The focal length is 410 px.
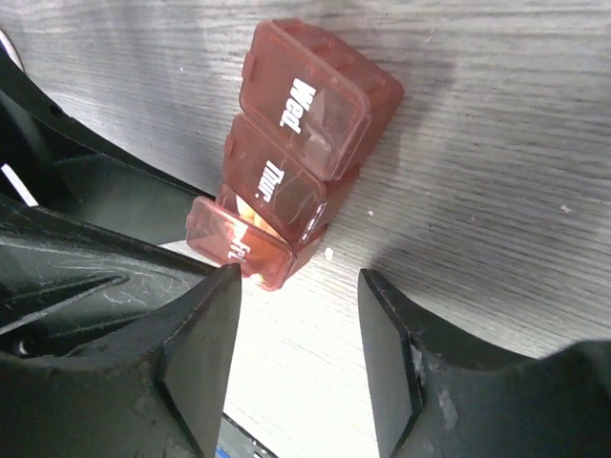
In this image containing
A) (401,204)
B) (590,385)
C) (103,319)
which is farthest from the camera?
(103,319)

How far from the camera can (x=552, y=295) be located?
0.109m

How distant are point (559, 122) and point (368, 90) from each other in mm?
43

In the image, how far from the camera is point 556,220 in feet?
0.330

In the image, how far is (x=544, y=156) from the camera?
3.79 inches

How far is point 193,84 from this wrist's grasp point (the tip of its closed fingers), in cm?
8.8

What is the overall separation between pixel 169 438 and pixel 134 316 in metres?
0.081

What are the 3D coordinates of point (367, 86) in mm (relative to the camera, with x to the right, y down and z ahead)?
(15, -34, 98)

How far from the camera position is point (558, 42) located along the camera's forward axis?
0.085m

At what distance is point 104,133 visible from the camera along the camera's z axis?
23.9 centimetres

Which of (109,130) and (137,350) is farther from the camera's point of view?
(109,130)

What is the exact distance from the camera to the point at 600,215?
0.094m

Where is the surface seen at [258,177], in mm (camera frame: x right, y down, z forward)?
(-15, -16, 130)

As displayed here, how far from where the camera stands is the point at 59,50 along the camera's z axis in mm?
229

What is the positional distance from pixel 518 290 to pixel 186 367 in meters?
0.090

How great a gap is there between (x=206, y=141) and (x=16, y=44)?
18.7cm

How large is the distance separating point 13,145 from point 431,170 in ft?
0.492

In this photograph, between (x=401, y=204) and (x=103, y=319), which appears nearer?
(x=401, y=204)

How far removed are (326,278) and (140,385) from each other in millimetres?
108

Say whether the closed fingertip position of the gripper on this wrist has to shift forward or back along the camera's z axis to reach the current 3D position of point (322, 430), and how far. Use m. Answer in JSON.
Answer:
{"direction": "forward", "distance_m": 0.076}

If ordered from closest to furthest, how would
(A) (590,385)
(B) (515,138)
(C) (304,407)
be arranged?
(A) (590,385), (B) (515,138), (C) (304,407)

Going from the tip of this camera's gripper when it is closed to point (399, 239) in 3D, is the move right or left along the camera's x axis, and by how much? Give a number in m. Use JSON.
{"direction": "right", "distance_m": 0.034}

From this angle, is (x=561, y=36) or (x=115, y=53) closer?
(x=561, y=36)

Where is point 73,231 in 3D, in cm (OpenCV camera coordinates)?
(-7.3, 0.1, 12.8)

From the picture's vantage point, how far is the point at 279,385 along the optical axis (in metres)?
0.235

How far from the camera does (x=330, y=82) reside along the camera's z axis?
9.7cm

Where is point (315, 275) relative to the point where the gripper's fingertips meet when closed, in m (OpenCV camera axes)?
(0.008, 0.002, 0.021)
